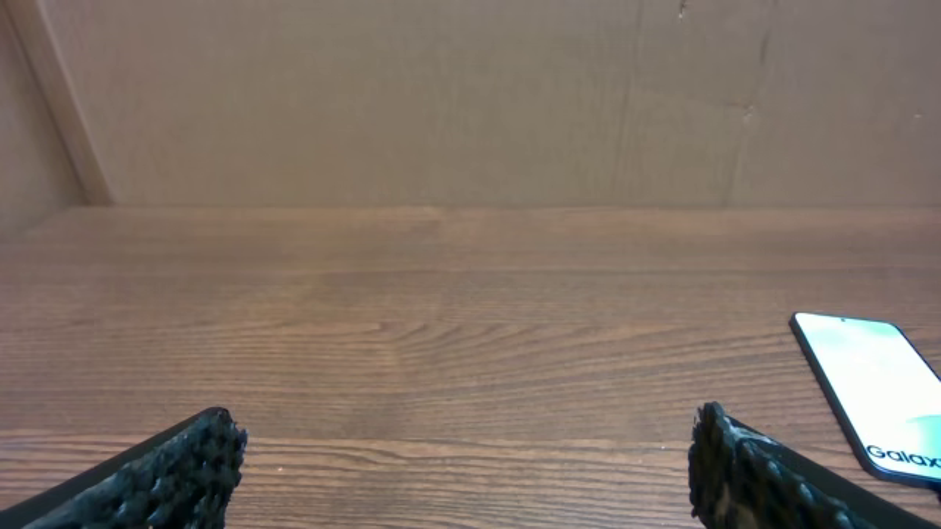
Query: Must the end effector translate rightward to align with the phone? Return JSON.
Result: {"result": true}
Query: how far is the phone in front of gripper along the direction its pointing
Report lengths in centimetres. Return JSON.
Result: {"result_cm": 19.0}
